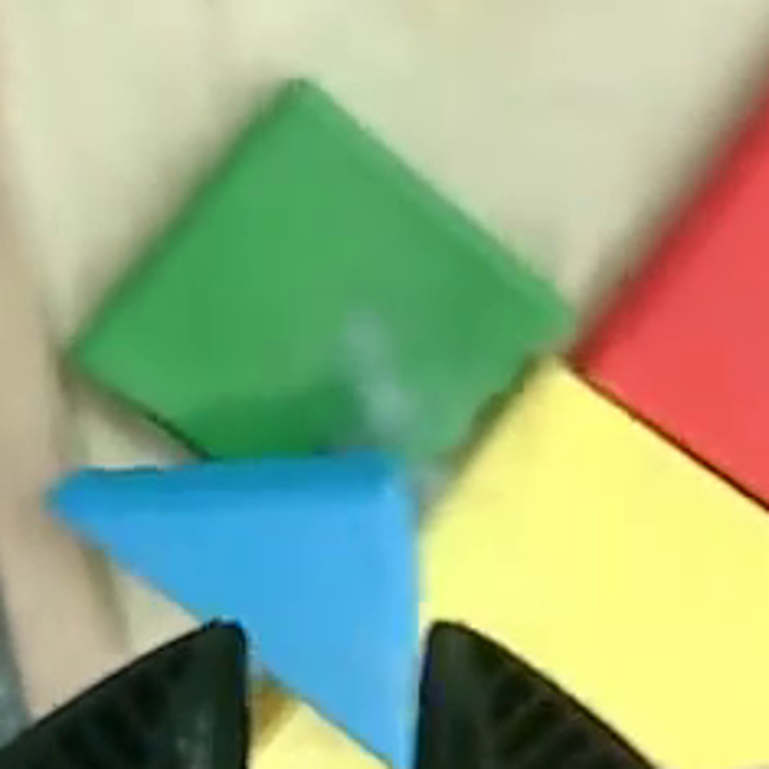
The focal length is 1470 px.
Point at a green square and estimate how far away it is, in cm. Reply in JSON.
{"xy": [319, 309], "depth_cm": 14.4}
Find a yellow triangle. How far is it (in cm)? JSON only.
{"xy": [718, 639], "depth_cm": 15.5}
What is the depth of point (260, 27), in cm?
14.4
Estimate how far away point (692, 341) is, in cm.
14.7
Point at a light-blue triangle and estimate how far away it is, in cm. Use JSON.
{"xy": [289, 548], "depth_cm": 14.3}
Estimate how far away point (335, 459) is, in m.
0.144
